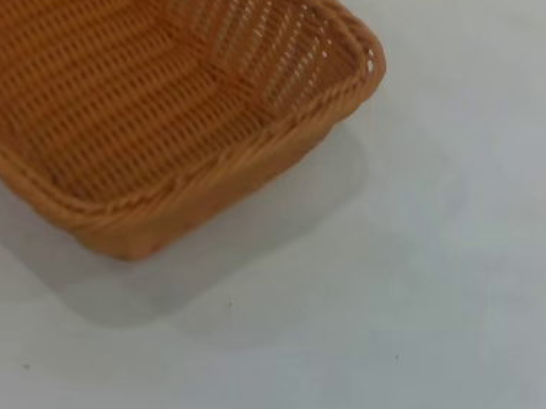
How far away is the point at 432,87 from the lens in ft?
1.889

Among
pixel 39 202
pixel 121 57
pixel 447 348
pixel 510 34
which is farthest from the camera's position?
pixel 510 34

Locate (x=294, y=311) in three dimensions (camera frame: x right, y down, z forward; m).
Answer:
(0.011, 0.058, 0.477)

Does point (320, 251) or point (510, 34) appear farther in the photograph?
point (510, 34)

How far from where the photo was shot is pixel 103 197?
49.5cm

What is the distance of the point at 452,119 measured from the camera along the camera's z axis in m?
0.562

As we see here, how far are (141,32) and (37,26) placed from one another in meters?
0.064

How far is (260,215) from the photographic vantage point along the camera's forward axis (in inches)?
20.09

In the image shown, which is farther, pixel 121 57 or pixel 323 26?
pixel 121 57

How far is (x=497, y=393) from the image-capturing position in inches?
18.07

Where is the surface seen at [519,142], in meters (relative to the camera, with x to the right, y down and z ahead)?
(0.153, -0.038, 0.556)

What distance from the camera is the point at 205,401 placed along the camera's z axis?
0.443 metres

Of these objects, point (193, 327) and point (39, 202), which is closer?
point (39, 202)

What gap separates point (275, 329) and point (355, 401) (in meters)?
0.057

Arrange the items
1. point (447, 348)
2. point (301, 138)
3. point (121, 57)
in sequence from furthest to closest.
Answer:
point (121, 57) > point (447, 348) > point (301, 138)

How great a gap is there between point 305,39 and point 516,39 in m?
0.184

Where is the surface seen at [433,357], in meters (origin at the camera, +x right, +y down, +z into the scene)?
(0.086, 0.082, 0.468)

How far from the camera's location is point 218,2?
21.19 inches

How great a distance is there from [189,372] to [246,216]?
10.2cm

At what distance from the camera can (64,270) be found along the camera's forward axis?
1.572ft

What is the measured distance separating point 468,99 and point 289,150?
0.599ft

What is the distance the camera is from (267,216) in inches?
20.08

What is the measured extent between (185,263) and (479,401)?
0.174 m
